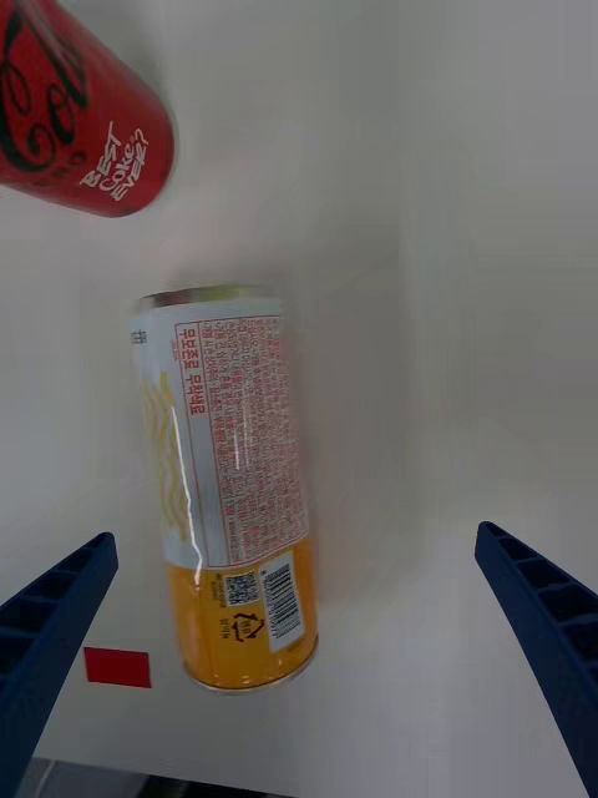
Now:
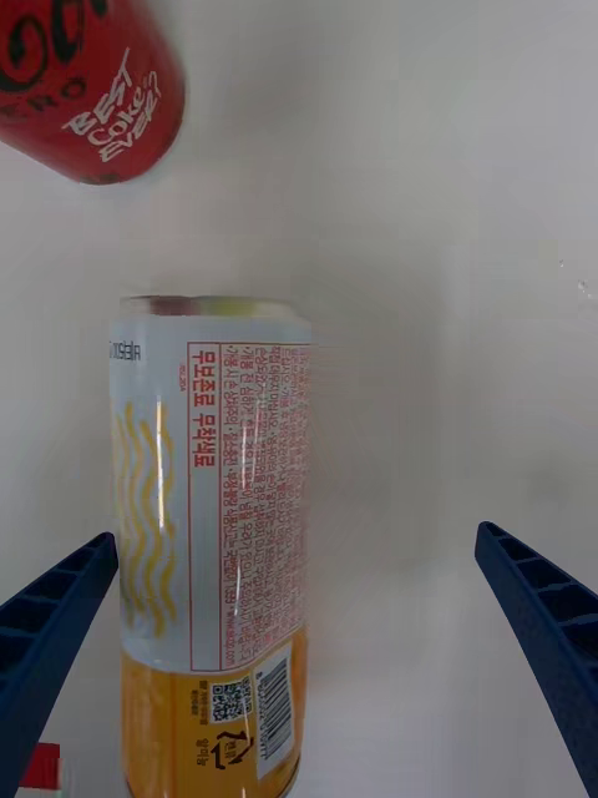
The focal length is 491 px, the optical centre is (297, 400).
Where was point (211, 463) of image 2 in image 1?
[202, 410]
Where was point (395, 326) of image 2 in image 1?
[363, 292]
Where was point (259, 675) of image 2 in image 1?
[263, 572]
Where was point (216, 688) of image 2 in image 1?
[228, 579]
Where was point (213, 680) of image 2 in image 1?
[225, 573]
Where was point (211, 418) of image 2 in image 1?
[198, 377]
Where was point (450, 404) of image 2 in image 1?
[419, 352]
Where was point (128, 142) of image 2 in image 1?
[130, 183]
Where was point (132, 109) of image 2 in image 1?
[126, 160]
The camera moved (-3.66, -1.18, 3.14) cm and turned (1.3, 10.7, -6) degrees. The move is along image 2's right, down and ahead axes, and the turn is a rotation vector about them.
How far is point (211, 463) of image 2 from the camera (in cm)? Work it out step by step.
Same point in image 1: (202, 410)
Lens distortion: small
Corrected for the turn = (202, 410) rotated by (-1.3, -10.7, 6) degrees = (101, 406)
Disparity in x = 101 − 211 = -110 px
Pixels from centre = 101 − 297 = -196 px
Depth = (focal length × move right − pixels from centre × move ahead) ÷ disparity = (491 × (-3.66) − (-196) × 3.14) ÷ (-110) = (-1797.06 − (-615.44)) ÷ (-110) = -1181.62 ÷ (-110) = 10.7 cm
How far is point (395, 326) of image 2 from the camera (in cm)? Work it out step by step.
Same point in image 1: (363, 292)
Lens distortion: small
Corrected for the turn = (363, 292) rotated by (-1.3, -10.7, 6) degrees = (281, 307)
Disparity in x = 281 − 395 = -114 px
Pixels from centre = 281 − 297 = -16 px
Depth = (focal length × move right − pixels from centre × move ahead) ÷ disparity = (491 × (-3.66) − (-16) × 3.14) ÷ (-114) = (-1797.06 − (-50.24)) ÷ (-114) = -1746.82 ÷ (-114) = 15.3 cm
